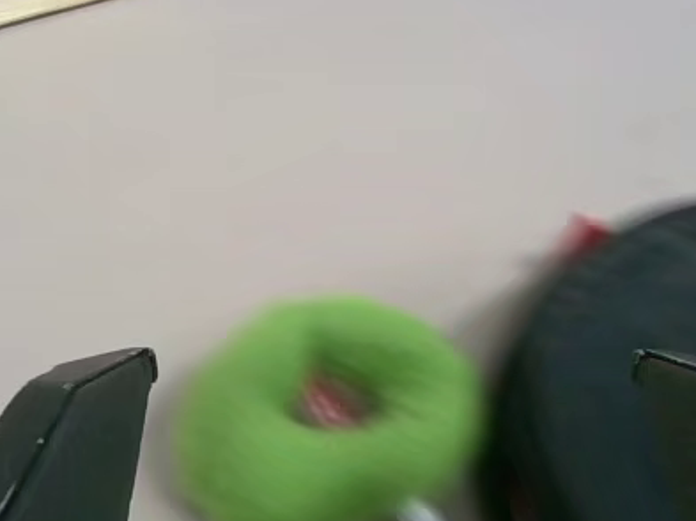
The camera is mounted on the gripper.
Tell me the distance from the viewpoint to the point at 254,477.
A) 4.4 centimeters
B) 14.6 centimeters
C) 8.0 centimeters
B) 14.6 centimeters
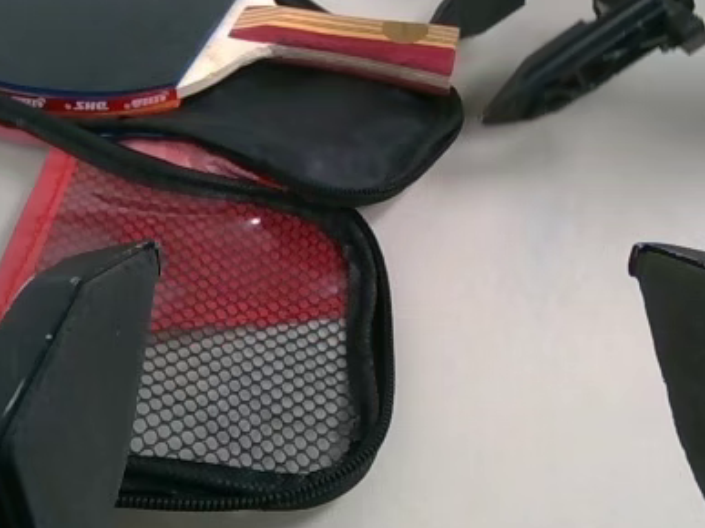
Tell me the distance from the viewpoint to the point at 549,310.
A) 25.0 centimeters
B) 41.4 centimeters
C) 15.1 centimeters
A) 25.0 centimeters
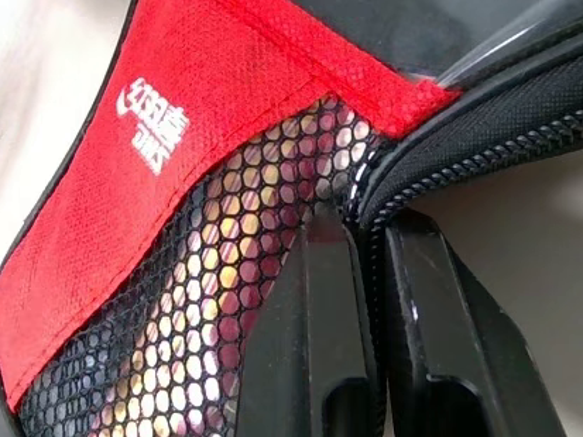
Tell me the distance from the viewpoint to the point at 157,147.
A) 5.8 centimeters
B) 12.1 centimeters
B) 12.1 centimeters
